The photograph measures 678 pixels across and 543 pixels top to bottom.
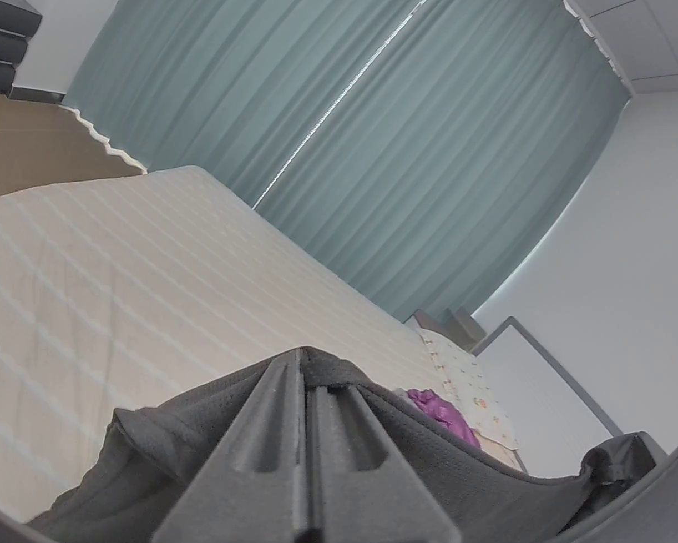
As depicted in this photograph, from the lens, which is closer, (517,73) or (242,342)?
(242,342)

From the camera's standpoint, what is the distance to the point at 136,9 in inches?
41.72

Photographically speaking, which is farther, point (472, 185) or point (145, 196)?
point (472, 185)

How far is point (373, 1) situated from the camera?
119.8cm

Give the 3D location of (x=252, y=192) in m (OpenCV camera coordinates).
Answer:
(-0.518, -0.467, 1.627)

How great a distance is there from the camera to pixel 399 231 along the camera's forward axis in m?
1.784

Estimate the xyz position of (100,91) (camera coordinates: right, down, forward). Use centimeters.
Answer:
(-159.0, -113.3, 126.9)

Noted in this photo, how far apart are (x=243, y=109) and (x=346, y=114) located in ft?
1.997

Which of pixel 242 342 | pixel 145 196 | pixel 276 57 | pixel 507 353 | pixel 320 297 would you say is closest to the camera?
pixel 242 342

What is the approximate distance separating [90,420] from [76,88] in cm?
227.3

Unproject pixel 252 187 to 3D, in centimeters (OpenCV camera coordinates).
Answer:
(-51.6, -49.2, 161.7)

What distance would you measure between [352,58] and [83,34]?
1.797 meters

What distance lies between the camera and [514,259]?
76.02 inches

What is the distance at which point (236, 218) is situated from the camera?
112.8cm

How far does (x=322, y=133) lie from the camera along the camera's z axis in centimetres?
151.1

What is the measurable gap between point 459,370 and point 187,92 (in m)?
2.151

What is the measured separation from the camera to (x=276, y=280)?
0.994 metres

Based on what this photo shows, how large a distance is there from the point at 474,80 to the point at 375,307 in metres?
1.473

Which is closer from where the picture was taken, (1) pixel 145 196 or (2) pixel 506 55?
(1) pixel 145 196

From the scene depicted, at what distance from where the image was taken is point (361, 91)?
4.668 feet

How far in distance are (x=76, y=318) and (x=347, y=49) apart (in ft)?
5.629

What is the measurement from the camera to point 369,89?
4.660ft

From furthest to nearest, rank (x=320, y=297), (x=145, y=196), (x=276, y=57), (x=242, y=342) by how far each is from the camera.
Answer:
(x=276, y=57)
(x=320, y=297)
(x=145, y=196)
(x=242, y=342)
